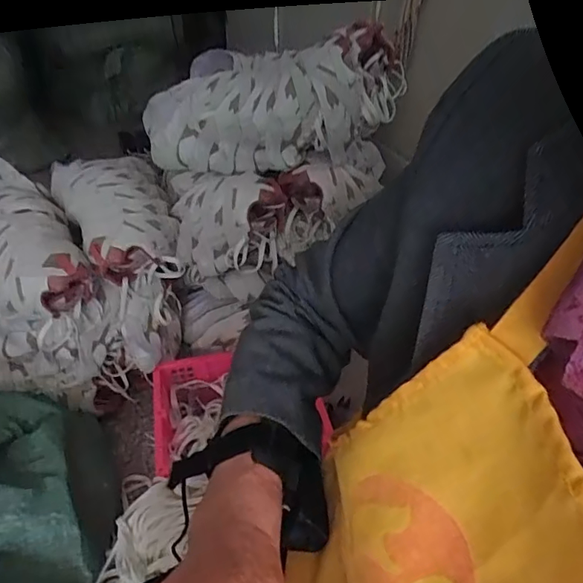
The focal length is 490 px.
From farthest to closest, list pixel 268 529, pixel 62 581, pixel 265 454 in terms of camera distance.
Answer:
pixel 62 581, pixel 265 454, pixel 268 529

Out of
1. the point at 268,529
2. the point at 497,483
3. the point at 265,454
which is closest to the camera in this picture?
the point at 497,483

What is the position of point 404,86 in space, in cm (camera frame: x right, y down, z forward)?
(17.5, -31.7, 76.5)

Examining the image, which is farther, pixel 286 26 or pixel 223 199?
pixel 286 26

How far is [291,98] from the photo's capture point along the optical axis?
2.149ft

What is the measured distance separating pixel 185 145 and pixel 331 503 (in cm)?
54.2

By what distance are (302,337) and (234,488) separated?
12.8cm

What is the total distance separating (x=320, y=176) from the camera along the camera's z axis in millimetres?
733

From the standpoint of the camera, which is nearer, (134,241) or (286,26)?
(134,241)

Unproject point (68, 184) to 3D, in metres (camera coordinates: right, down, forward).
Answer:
(-0.335, -0.162, 0.743)

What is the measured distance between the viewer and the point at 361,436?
0.259 meters

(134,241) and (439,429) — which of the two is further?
(134,241)

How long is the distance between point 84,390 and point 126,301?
0.581 ft

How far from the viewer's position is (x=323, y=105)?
66.4 cm

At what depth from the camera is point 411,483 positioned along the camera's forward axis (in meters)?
0.235

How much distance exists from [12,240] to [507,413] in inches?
26.50

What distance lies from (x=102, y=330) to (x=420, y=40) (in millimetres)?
681

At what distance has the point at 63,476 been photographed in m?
0.673

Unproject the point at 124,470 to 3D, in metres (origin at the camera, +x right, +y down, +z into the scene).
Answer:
(-0.280, 0.300, 0.829)

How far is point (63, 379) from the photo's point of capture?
82.7 cm

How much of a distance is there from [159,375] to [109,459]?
0.521 feet

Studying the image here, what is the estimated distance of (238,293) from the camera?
0.892 meters

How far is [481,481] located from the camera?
214mm
